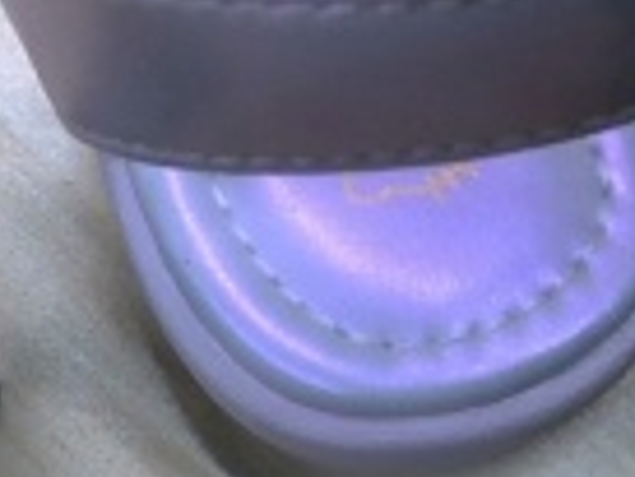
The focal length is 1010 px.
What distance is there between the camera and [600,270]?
90 millimetres

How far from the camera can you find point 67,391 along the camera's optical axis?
10.2cm

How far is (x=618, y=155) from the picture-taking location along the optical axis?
93 millimetres

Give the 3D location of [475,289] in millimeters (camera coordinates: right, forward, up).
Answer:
(14, 94, -5)

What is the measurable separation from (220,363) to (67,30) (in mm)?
41

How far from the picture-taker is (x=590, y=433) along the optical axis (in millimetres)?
101

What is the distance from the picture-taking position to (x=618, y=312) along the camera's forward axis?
0.092m

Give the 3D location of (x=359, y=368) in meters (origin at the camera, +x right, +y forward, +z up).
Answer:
(0.004, 0.089, -0.011)

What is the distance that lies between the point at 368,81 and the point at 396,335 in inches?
1.66

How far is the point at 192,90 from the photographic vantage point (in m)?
0.062

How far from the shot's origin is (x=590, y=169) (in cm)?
9.4

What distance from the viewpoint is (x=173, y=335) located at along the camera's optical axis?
93 millimetres

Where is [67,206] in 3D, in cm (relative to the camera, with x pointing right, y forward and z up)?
(-2.8, 11.1, 0.4)

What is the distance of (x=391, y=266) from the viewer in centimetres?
9.5
